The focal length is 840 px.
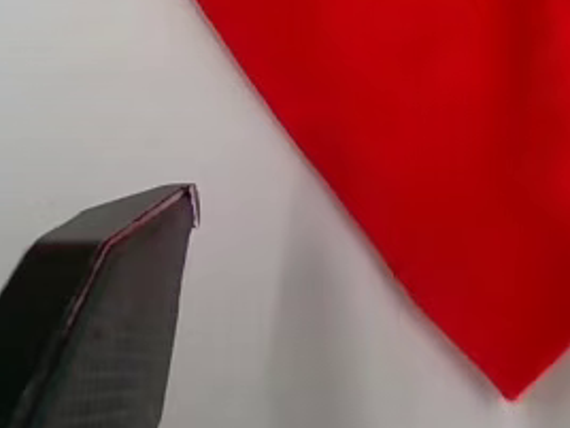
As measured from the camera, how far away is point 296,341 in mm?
122

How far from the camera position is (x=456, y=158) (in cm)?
12.8

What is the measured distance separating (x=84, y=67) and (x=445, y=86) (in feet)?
0.192

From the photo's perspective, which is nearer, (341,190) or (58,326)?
(58,326)

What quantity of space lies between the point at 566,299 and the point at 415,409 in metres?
0.027

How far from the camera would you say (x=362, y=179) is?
0.421ft

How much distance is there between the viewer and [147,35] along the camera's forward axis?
0.455 ft

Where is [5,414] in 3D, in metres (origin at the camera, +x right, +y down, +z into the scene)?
(-0.019, 0.014, 0.063)

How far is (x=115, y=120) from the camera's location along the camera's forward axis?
135 millimetres

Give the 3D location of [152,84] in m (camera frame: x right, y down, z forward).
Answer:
(-0.021, -0.021, 0.136)

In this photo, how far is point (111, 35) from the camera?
139 millimetres

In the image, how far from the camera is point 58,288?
0.073m

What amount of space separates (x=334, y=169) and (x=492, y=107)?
27 millimetres

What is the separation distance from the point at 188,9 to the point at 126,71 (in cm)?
1.4

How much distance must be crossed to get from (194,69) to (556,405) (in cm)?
7.5

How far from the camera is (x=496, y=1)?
13.5 cm

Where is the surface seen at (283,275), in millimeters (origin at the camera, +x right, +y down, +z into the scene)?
(0, 9, 125)

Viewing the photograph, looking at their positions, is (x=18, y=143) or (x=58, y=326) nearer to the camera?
(x=58, y=326)

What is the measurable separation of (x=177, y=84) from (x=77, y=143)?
18 mm

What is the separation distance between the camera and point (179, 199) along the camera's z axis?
10.6cm
